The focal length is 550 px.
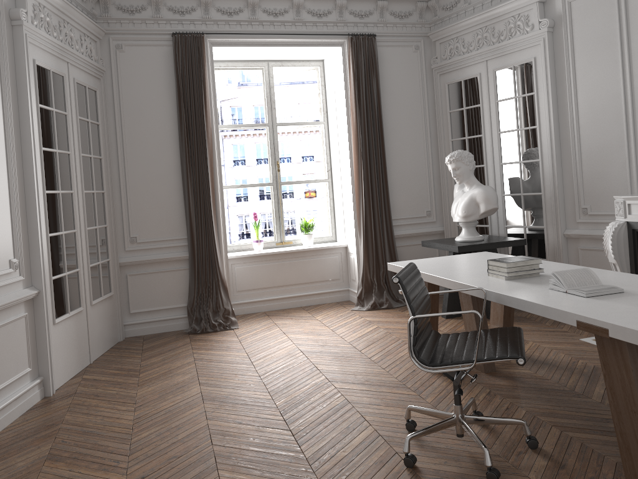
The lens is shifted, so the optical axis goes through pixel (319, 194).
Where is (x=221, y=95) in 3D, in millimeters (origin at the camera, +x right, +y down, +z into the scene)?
(-1684, -1719, 9512)

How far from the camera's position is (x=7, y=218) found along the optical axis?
12.4ft

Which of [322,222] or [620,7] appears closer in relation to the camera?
[620,7]

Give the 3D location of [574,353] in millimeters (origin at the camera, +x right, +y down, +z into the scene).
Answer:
(1928, 1194, 4151)

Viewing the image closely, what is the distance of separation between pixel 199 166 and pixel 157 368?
2.17 m

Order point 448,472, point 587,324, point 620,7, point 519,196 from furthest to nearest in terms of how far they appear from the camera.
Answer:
point 519,196
point 620,7
point 448,472
point 587,324

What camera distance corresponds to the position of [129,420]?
3.48 metres

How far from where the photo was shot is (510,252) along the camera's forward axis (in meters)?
5.85

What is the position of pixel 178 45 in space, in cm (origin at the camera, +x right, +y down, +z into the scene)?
(-147, -157, 578)

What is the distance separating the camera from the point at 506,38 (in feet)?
18.6

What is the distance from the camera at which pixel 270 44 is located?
6154 mm

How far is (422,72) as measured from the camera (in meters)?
6.67

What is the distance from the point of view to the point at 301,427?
10.5ft

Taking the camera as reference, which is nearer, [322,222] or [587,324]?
[587,324]

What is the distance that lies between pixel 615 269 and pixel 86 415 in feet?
13.4

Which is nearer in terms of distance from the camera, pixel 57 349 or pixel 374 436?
pixel 374 436

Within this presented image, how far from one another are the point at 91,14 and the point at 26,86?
1766 millimetres

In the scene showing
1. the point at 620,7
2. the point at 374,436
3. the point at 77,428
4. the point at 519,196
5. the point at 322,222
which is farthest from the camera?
the point at 322,222

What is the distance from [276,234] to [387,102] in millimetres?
2097

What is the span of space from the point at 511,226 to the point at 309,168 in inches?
184

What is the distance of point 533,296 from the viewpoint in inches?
110

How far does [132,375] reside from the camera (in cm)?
439

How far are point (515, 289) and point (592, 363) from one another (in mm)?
1428
